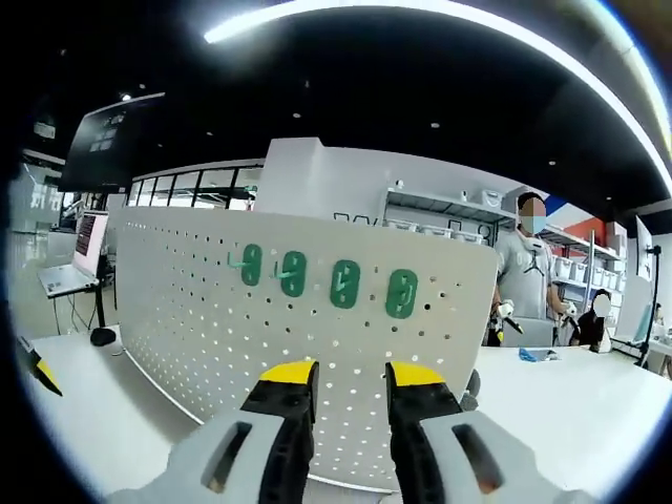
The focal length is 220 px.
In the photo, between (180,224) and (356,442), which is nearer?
(356,442)

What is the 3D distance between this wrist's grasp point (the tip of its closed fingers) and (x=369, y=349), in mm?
77

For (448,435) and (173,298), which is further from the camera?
(173,298)

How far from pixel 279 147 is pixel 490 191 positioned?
2.749 m

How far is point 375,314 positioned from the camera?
0.197 meters

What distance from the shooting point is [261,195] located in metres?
2.719

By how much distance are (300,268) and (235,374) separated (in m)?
0.169

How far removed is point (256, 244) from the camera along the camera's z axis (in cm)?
22.1

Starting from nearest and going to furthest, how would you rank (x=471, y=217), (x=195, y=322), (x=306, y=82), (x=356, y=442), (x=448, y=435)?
1. (x=448, y=435)
2. (x=356, y=442)
3. (x=195, y=322)
4. (x=306, y=82)
5. (x=471, y=217)

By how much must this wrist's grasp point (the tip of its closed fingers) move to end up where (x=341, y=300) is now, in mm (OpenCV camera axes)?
(-16, -15, 76)

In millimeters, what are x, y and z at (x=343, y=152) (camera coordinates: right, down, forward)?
(-36, -1420, 2793)

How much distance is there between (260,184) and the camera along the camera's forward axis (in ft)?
8.977

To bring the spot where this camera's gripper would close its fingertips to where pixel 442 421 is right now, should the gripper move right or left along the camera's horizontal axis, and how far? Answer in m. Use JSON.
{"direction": "right", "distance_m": 0.019}

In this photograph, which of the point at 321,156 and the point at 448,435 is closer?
the point at 448,435

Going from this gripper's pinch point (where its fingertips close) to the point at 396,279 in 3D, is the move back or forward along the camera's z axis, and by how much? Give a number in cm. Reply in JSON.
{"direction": "forward", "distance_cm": 6.5}

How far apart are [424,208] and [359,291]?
8.069ft

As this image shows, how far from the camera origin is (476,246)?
0.592ft

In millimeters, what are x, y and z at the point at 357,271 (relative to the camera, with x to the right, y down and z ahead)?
(10, 13, 200)

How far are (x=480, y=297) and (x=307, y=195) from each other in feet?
8.674

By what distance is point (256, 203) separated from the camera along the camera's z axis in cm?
272.6

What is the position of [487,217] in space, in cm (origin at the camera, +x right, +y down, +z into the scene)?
(164.6, -46.1, 220.1)

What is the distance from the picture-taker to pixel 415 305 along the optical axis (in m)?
0.190

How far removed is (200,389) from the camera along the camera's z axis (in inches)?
9.65

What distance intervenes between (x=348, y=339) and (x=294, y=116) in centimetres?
281.1

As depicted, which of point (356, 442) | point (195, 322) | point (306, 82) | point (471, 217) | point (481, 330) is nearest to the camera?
point (481, 330)

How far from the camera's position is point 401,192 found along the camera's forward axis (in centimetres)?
206.3

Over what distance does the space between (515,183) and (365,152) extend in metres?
2.181
